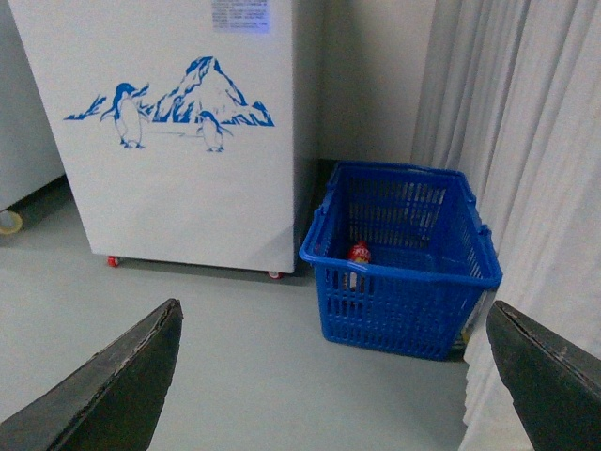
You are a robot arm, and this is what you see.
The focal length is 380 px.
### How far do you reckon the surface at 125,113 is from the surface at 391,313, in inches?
The distance is about 25.8 inches.

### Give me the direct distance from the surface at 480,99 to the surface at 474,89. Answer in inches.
That's roughly 2.8 inches.

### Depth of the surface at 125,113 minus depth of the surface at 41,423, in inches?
The surface at 125,113 is farther by 26.8 inches.

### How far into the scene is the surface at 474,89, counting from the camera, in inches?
About 32.0 inches.

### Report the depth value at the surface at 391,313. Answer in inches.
Around 28.1 inches.

